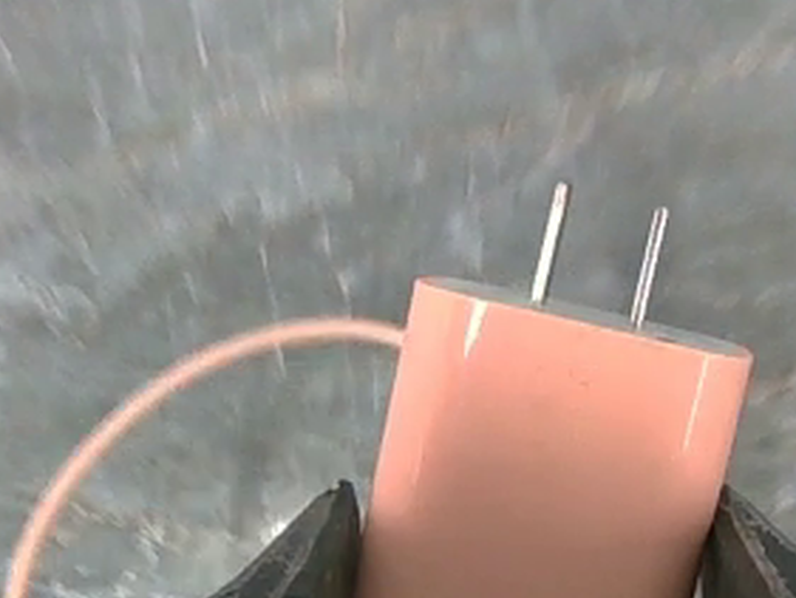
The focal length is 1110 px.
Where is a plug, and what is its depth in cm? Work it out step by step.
Pixel: (556, 466)
Edges: (394, 389), (727, 473)
Size in pixels = √((727 − 394)² + (473 − 389)²) = 343 px
Real size ≈ 4.2 cm
Depth = focal length × real size ÷ size in pixels = 1110 × 4.2 ÷ 343 = 13.6 cm
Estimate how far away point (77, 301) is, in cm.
23.5
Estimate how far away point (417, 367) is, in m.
0.135
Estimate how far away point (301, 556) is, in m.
0.119
